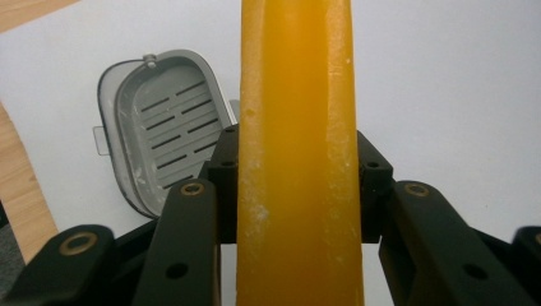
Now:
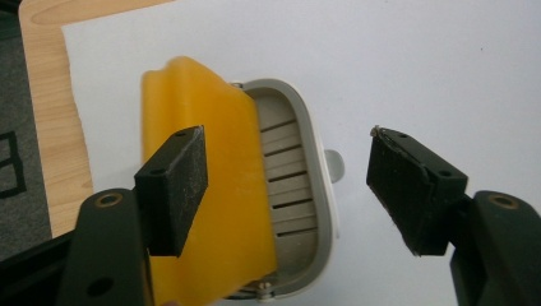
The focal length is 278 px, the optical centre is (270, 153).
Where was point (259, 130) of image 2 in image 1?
[175, 93]
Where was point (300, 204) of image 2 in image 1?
[217, 145]
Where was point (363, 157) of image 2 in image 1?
hidden
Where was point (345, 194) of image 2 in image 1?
hidden
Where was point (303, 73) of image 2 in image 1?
[217, 42]
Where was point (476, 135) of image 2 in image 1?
[377, 66]
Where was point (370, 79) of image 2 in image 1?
hidden
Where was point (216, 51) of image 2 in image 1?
[137, 39]
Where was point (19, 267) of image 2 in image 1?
on the gripper
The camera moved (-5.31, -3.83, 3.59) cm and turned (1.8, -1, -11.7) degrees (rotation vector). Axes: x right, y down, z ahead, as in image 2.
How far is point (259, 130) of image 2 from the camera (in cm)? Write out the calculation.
Match in image 1: (175, 93)
Lens distortion: small
With the camera's turn undone = (175, 93) rotated by (-1.8, 1, 11.7) degrees = (194, 85)
Shift in x = 194 − 259 = -65 px
Pixels from centre = 194 − 270 = -76 px
Depth = (focal length × move right − pixels from centre × move ahead) ÷ shift = (278 × (-5.31) − (-76) × 3.59) ÷ (-65) = (-1476.18 − (-272.84)) ÷ (-65) = -1203.34 ÷ (-65) = 18.5 cm
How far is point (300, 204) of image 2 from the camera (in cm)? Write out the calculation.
Match in image 1: (217, 145)
Lens distortion: small
With the camera's turn undone = (217, 145) rotated by (-1.8, 1, 11.7) degrees = (224, 144)
Shift in x = 224 − 300 = -76 px
Pixels from centre = 224 − 270 = -46 px
Depth = (focal length × move right − pixels from centre × move ahead) ÷ shift = (278 × (-5.31) − (-46) × 3.59) ÷ (-76) = (-1476.18 − (-165.14)) ÷ (-76) = -1311.04 ÷ (-76) = 17.3 cm
